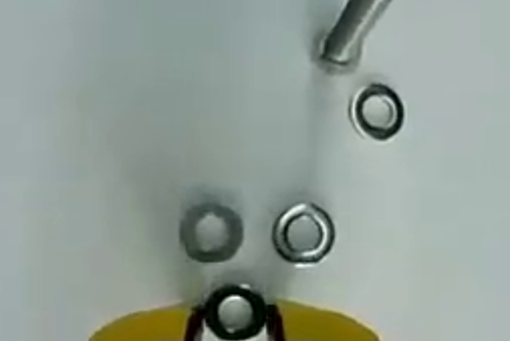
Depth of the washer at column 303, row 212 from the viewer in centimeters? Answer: roughly 12.9 centimeters
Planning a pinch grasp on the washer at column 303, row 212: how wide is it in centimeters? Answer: roughly 1.9 centimeters
